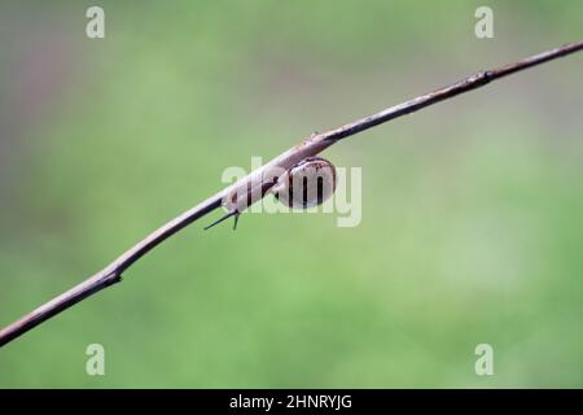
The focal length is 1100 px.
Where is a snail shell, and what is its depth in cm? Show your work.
Position in the image: (306, 183)
Opposite edges: (276, 197), (334, 169)
Size in the image = √((334 − 276)² + (197 − 169)²) = 64 px
Actual size ≈ 1.5 cm
Distance = focal length × actual size ÷ size in the image = 1100 × 1.5 ÷ 64 = 25.8 cm
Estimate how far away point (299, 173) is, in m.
0.248
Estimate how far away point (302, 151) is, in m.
0.232
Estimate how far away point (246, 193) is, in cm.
24.7
